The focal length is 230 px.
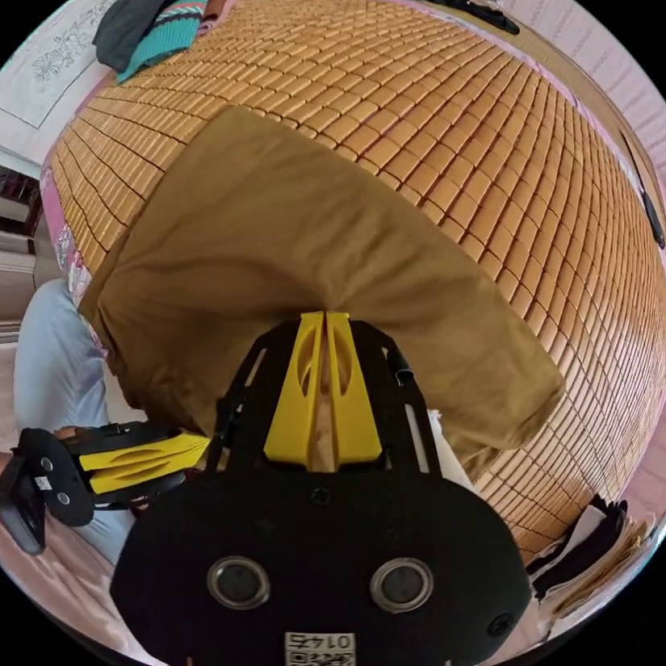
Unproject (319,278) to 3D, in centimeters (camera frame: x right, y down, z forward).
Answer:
(-1.0, -4.0, 16.4)

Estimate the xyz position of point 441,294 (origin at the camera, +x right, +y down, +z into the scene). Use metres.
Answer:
(0.083, -0.029, 0.162)

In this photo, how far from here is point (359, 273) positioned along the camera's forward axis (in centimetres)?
16.3

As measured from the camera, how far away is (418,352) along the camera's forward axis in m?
0.164

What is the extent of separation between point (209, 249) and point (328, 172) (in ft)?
0.399

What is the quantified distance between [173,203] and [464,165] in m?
0.291

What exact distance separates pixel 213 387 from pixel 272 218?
149 millimetres

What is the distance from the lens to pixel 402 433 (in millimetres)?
65

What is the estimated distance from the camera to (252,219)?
0.165 m

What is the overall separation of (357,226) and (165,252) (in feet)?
0.584

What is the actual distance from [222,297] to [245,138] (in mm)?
164

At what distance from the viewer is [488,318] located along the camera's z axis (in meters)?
0.162

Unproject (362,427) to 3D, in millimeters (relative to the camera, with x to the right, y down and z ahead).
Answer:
(9, 29, 67)

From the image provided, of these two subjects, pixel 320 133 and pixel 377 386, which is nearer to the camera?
pixel 377 386

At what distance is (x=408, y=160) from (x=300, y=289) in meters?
0.157

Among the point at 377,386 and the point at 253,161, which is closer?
the point at 377,386

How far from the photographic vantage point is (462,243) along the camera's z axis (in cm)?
16.8

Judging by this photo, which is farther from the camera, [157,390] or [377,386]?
[157,390]

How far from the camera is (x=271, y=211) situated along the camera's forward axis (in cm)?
16.4

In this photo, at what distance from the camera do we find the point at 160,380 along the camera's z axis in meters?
0.178

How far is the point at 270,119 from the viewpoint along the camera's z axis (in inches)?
6.42
